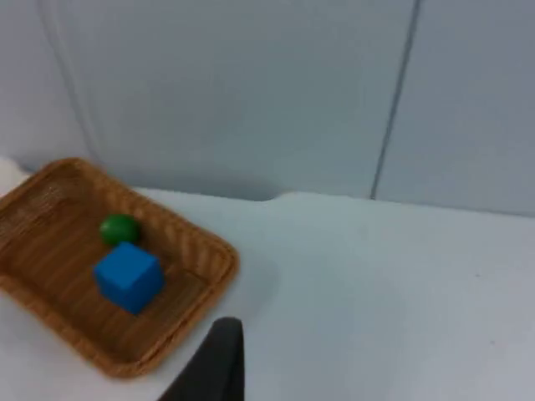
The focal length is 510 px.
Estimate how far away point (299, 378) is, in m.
0.540
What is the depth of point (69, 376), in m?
0.533
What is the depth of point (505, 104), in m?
0.582
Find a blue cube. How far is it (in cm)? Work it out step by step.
Position in the image: (128, 276)
Edges: (108, 254), (151, 298)
Apparent size = sqrt((151 - 108)^2 + (298 - 254)^2) = 62 px
Real size: about 7.0 cm
Distance = focal length * real size / apparent size = 510 * 7.0 / 62 = 57.6 cm
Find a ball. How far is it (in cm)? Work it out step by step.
Position in the image: (119, 228)
Edges: (100, 232), (138, 225)
Apparent size = sqrt((138 - 100)^2 + (232 - 225)^2) = 39 px
Real size: about 4.4 cm
Distance = focal length * real size / apparent size = 510 * 4.4 / 39 = 57.5 cm
